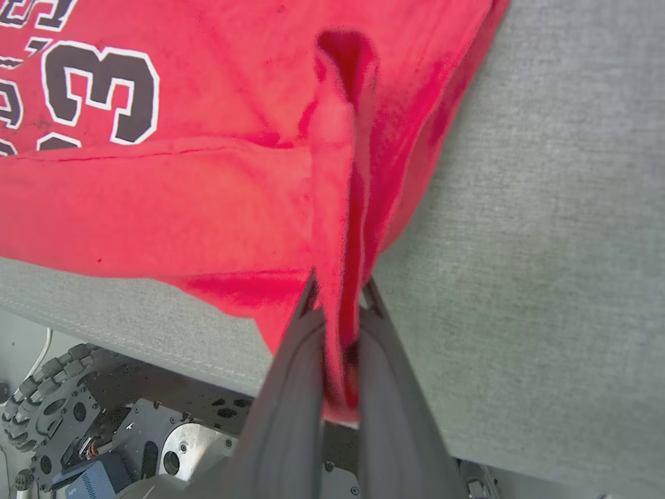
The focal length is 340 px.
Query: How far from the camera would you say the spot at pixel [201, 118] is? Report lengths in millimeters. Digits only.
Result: 146
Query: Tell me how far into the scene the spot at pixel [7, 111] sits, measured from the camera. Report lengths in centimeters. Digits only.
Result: 18.3
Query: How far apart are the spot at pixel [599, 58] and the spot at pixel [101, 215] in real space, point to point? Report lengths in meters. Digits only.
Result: 0.200
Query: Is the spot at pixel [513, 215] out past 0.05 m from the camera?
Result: Yes
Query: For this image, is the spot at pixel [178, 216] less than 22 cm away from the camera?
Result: Yes
